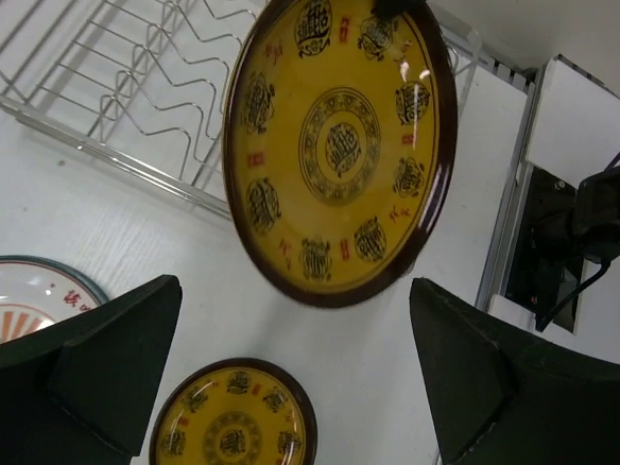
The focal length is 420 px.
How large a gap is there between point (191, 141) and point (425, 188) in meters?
0.29

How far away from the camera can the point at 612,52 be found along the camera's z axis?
61.3 centimetres

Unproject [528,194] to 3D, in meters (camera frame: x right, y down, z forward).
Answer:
(0.296, -0.051, 0.565)

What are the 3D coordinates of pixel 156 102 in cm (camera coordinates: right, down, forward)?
(-16.5, -14.0, 44.8)

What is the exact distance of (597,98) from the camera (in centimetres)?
65.7

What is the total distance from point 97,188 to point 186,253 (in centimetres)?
10.8

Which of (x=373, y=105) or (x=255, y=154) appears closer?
(x=255, y=154)

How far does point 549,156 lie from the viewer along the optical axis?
1.955ft

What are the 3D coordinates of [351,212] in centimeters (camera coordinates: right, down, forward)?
(2.2, -1.0, 21.6)

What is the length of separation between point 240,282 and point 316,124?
0.27m

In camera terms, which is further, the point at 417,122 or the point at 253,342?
the point at 253,342

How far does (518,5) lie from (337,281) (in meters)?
0.60

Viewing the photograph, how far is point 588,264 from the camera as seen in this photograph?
22.54 inches

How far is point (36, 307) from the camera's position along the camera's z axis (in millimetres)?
356

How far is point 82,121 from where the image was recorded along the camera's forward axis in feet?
1.38

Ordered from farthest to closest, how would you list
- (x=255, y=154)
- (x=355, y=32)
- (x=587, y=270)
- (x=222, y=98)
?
(x=587, y=270) > (x=222, y=98) > (x=355, y=32) > (x=255, y=154)

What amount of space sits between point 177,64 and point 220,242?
0.684 ft

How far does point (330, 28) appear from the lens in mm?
179

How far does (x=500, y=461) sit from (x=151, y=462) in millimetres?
350

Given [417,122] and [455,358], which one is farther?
[417,122]

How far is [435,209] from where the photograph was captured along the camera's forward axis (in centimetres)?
23.8

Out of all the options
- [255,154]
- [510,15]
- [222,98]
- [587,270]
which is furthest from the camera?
[510,15]

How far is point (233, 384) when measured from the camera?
0.39 m
